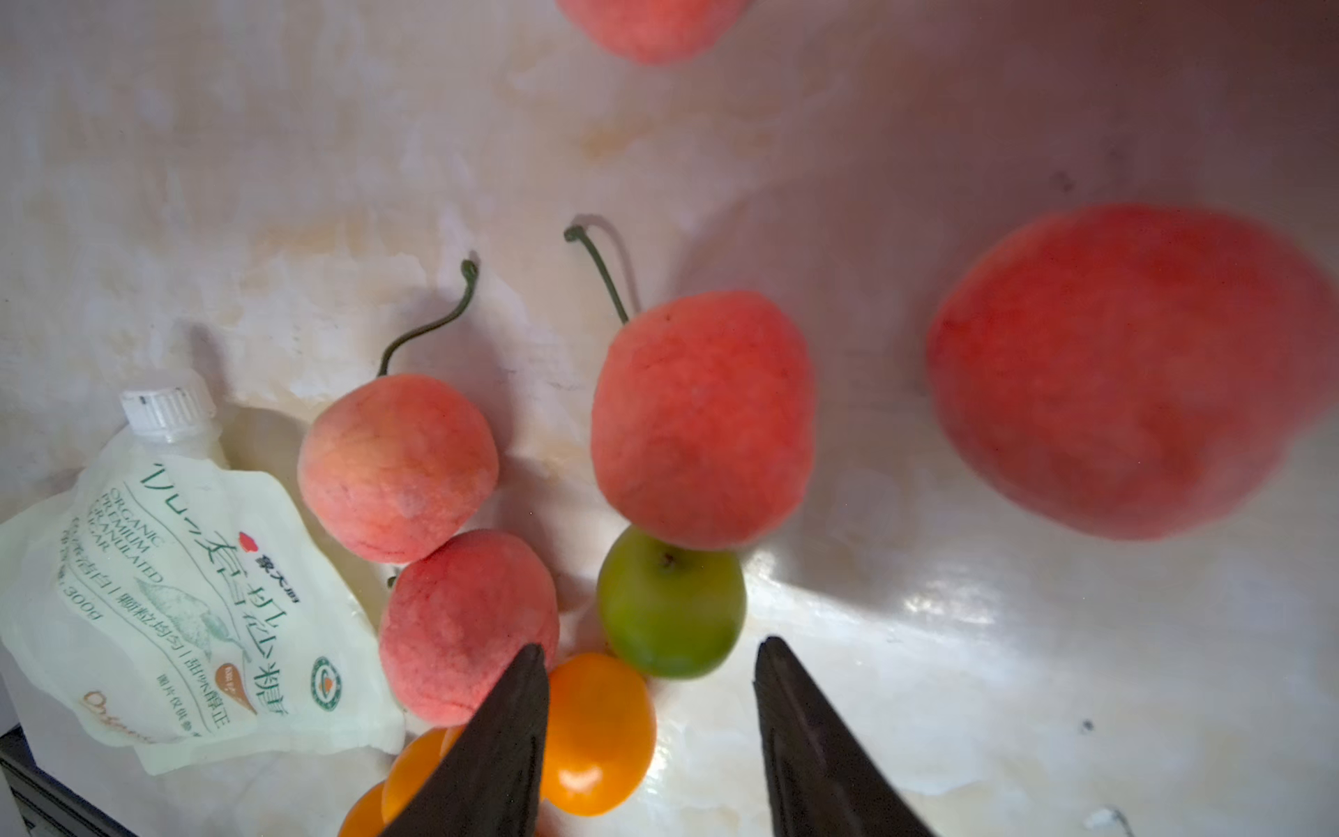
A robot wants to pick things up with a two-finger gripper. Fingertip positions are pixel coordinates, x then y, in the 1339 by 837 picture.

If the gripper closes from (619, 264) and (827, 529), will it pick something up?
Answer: Yes

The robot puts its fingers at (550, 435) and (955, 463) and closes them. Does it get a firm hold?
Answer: Yes

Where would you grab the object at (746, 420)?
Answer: [[591, 387], [884, 398]]

